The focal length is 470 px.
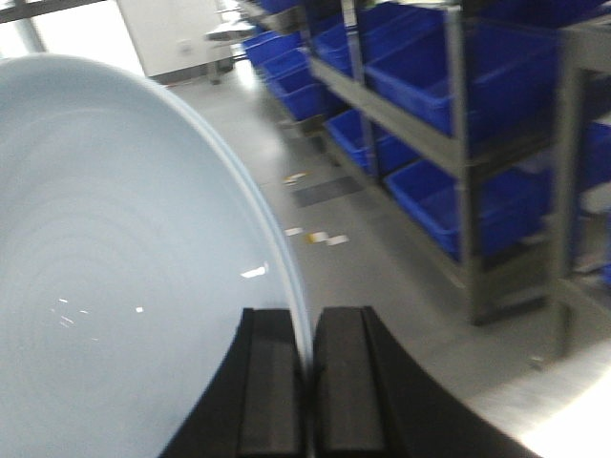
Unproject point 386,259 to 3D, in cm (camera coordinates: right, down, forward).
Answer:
(29.7, 16.4, 174.2)

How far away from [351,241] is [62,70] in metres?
1.761

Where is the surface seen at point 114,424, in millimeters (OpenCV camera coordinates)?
(-61, 68, 155)

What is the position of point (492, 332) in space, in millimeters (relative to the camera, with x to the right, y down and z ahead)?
(533, 337, 1368)

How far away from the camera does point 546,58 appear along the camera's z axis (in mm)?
1239

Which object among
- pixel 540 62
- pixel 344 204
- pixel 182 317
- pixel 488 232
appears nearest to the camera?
pixel 182 317

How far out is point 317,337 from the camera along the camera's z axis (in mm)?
103

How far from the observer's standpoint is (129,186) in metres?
0.152

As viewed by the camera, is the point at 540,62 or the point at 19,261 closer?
the point at 19,261

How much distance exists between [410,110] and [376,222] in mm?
640

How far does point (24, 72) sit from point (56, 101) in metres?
0.012

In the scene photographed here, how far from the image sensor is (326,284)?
1681mm

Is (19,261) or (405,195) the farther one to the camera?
(405,195)

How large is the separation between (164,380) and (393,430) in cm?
10.1

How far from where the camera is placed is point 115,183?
0.153 metres

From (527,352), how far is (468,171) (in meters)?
0.523

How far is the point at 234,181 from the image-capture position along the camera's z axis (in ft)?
0.431

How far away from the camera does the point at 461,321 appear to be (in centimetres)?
142.5

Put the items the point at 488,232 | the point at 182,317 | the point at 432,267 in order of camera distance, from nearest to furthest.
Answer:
the point at 182,317
the point at 488,232
the point at 432,267

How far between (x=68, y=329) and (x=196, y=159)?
75 mm

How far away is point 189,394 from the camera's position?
0.493ft

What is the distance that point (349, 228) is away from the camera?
1.966 meters

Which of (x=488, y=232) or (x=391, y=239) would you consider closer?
(x=488, y=232)
